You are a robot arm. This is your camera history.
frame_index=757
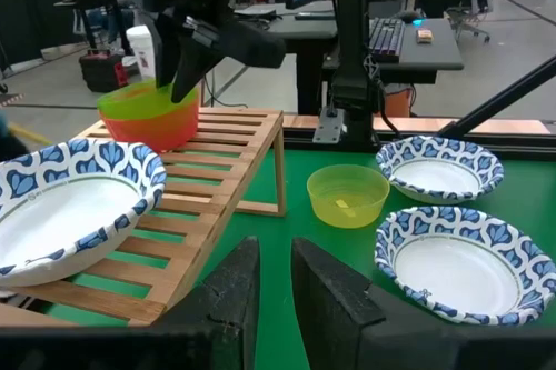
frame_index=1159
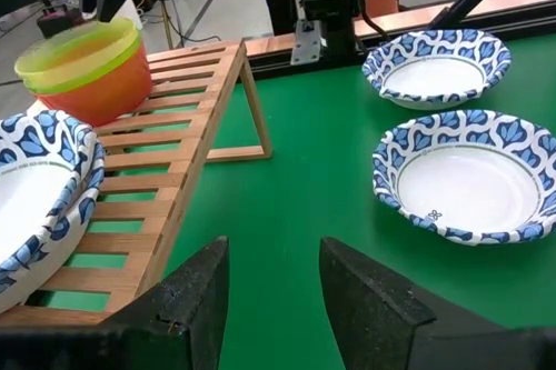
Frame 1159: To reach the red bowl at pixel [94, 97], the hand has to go left.
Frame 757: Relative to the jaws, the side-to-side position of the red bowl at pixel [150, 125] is 10.6cm left.
